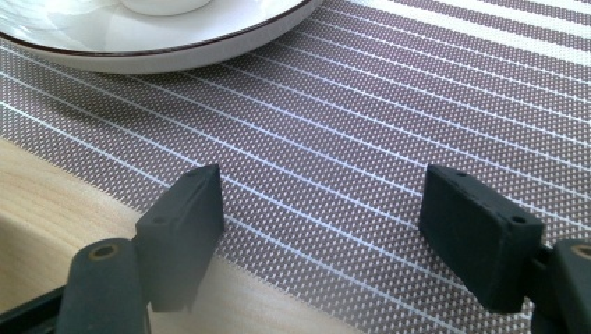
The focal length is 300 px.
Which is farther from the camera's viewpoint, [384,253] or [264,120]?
[264,120]

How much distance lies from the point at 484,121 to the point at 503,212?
7.7 centimetres

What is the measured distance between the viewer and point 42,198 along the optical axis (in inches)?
4.41

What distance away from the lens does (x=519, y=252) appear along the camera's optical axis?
6.3 centimetres

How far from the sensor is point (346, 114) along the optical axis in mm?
130

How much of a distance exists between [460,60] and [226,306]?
0.149 meters

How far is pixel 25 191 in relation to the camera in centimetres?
11.3

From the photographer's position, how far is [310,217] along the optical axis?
0.352 feet

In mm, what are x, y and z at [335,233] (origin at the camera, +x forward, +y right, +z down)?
(104, 14, 23)

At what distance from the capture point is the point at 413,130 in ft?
0.413

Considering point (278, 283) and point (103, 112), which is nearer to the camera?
point (278, 283)

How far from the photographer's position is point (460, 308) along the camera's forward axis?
0.303 feet

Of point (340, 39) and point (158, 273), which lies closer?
point (158, 273)

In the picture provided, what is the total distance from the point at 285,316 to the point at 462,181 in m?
0.064

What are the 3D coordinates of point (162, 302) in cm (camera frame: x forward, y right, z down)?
(6.6, -2.9, 3.0)

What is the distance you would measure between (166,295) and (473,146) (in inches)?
4.73

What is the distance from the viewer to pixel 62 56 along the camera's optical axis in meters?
0.104
